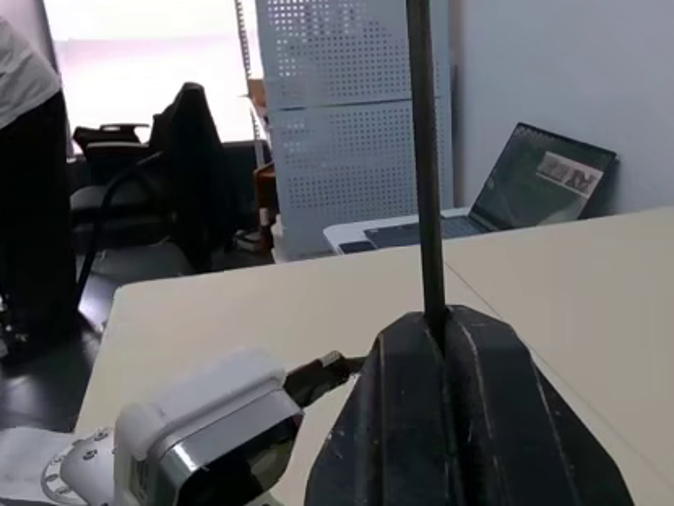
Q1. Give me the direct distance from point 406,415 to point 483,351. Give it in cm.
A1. 1.5

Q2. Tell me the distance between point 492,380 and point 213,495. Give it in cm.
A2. 12.3

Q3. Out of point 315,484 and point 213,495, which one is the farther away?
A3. point 213,495

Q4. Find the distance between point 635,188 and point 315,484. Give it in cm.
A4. 103.7

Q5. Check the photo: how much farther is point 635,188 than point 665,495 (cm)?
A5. 61.6

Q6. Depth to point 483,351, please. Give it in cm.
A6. 7.8

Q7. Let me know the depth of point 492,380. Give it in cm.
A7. 7.2

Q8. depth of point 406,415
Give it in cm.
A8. 6.8

